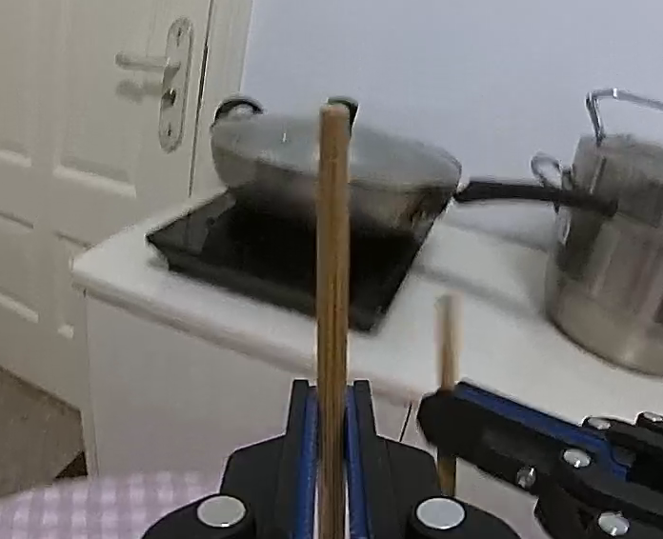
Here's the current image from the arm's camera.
Seen from the camera, the point at (584,493) lies at a depth of 0.117 m.
The distance separating the point at (196,183) and the point at (10,30) is roughly 0.607 m.
Of the pair the point at (235,130) and the point at (577,447), the one farther out is the point at (235,130).
The point at (10,30) has a depth from the camera of 1.123 m.
